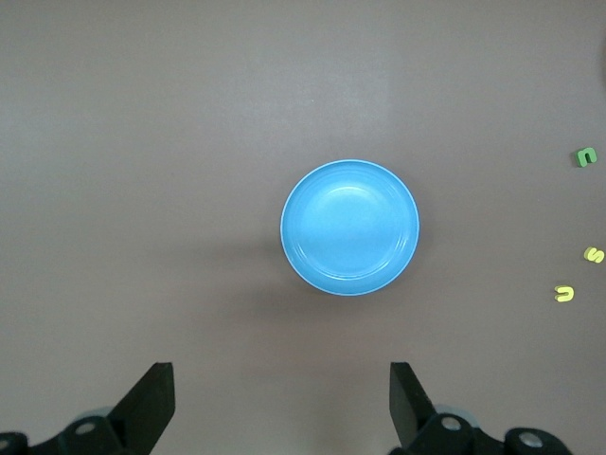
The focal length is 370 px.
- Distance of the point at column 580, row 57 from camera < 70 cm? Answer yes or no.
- yes
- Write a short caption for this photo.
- Blue plate and small letters on a grey surface
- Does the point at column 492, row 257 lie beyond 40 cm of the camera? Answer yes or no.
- yes
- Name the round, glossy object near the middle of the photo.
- a blue plate
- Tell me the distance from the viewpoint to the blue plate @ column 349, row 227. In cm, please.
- 54.0 cm
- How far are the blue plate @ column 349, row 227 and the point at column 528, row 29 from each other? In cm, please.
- 36.2 cm
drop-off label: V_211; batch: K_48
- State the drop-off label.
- V_211
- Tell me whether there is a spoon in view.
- No, there is no spoon in view.
